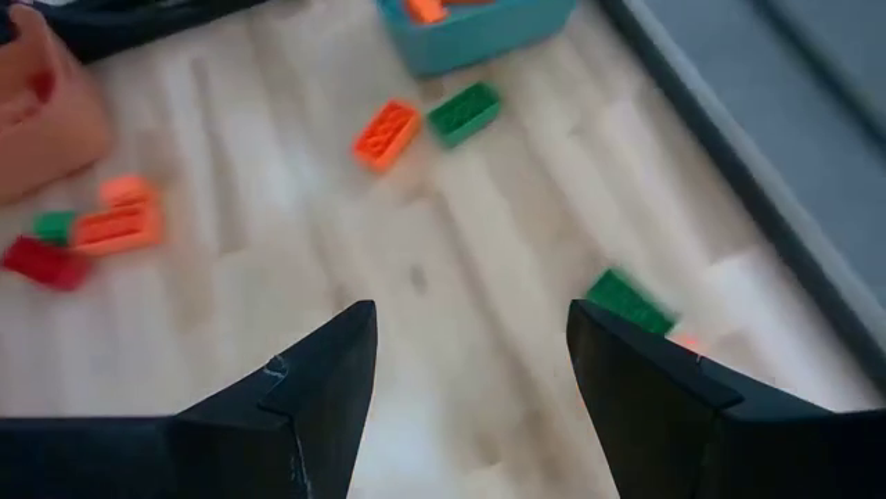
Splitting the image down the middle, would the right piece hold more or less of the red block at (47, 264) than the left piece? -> less
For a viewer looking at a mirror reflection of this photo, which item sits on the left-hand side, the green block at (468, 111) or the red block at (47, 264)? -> the green block
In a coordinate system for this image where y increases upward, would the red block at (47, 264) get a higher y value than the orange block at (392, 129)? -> no
